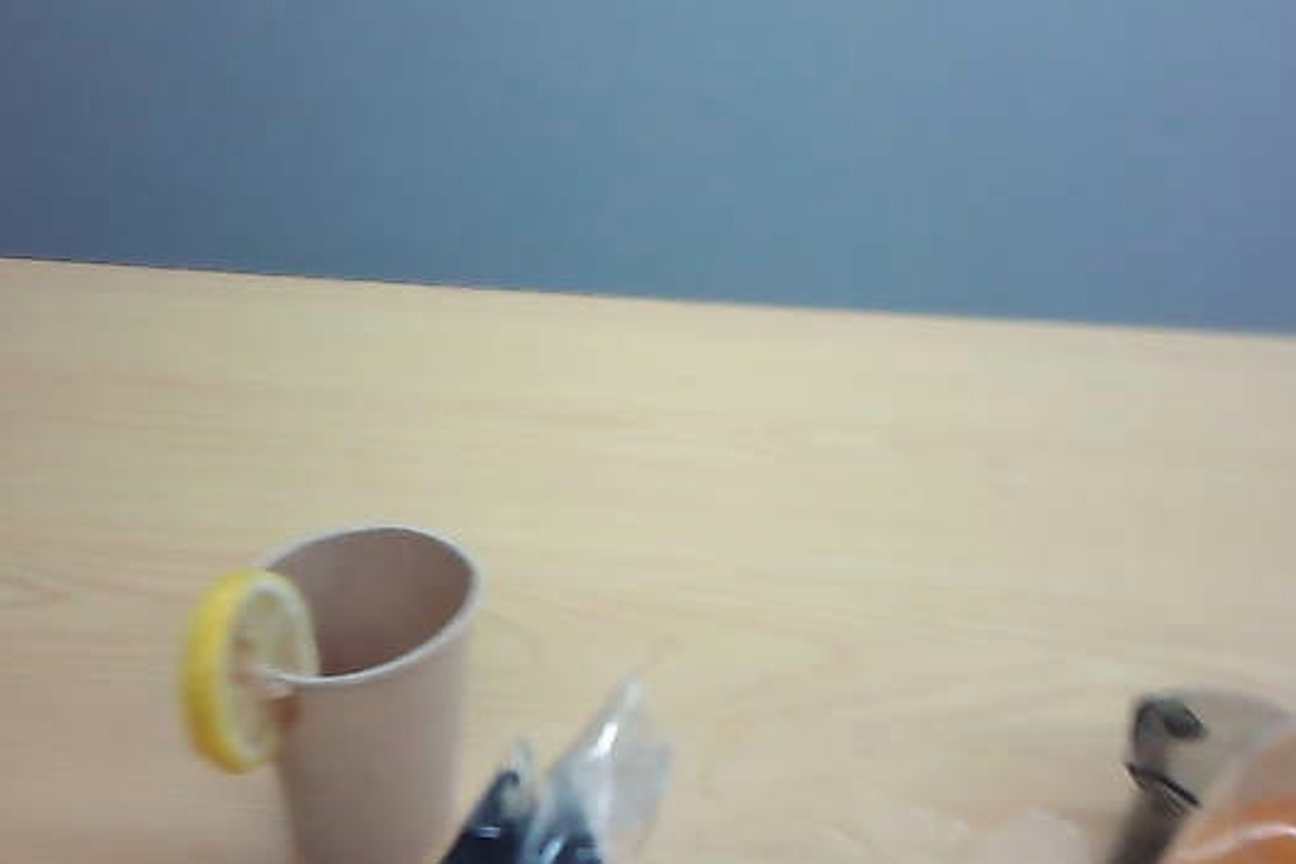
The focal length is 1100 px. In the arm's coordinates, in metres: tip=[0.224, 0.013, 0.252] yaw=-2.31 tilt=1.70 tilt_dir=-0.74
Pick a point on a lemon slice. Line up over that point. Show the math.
Lemon slice: at (242, 667)
Spot straight below the gripper: below the picture
Error right in the picture ≈ -0.099 m
Error up in the picture ≈ 0.172 m
Picture right, in the arm's axes = (cos(yaw), sin(yaw)) = (cos(-2.31), sin(-2.31)) = (-0.674, -0.739)
Picture up, in the arm's axes = (-sin(yaw), cos(yaw)) = (0.739, -0.674)
Move = error right × picture right + error up × picture up = -0.099 × (-0.674, -0.739) + 0.172 × (0.739, -0.674) = (0.194, -0.043) m
Goal = tip + move = (0.224, 0.013) + (0.194, -0.043) = (0.418, -0.030) m
Distance to move = √(0.194² + (-0.043)²) = 0.199 m
Already lined up (within 0.02 m)? 0.199 ≥ 0.02, so no
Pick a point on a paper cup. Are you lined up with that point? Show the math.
Paper cup: at (381, 704)
Spot straight below the gripper: below the picture
Error right in the picture ≈ -0.067 m
Error up in the picture ≈ 0.184 m
Picture right, in the arm's axes = (cos(yaw), sin(yaw)) = (cos(-2.31), sin(-2.31)) = (-0.674, -0.739)
Picture up, in the arm's axes = (-sin(yaw), cos(yaw)) = (0.739, -0.674)
Move = error right × picture right + error up × picture up = -0.067 × (-0.674, -0.739) + 0.184 × (0.739, -0.674) = (0.181, -0.075) m
Goal = tip + move = (0.224, 0.013) + (0.181, -0.075) = (0.405, -0.062) m
Distance to move = √(0.181² + (-0.075)²) = 0.196 m
Lined up (within 0.02 m)? 0.196 ≥ 0.02, so no
